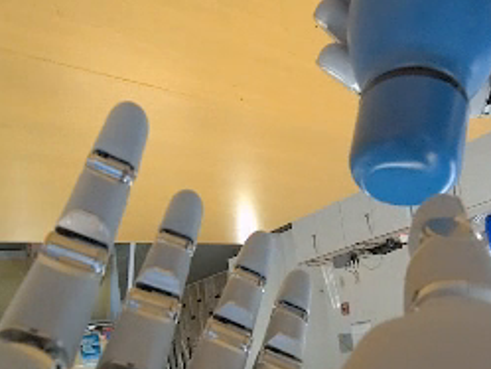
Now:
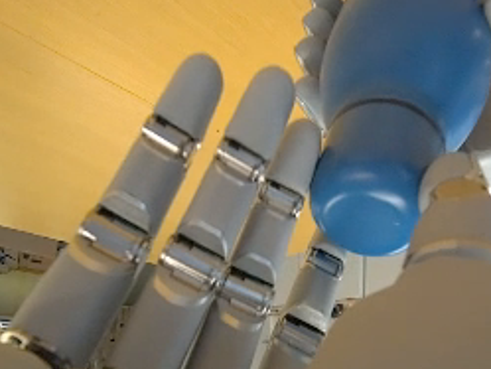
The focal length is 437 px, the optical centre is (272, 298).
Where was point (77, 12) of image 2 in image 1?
[89, 23]
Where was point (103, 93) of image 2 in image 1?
[126, 94]
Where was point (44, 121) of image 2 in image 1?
[77, 136]
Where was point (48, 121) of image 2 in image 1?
[81, 135]
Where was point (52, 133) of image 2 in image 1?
[86, 145]
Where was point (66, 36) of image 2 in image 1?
[82, 50]
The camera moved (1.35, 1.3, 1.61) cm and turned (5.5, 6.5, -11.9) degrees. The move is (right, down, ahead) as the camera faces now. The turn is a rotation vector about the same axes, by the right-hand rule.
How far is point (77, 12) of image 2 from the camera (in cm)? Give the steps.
Same point in image 1: (89, 23)
Lens distortion: small, but non-square pixels can throw off triangulation
Depth ~ 57.4 cm
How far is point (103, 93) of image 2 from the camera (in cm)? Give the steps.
Same point in image 1: (126, 94)
Lens distortion: small, but non-square pixels can throw off triangulation
Depth ~ 74.2 cm
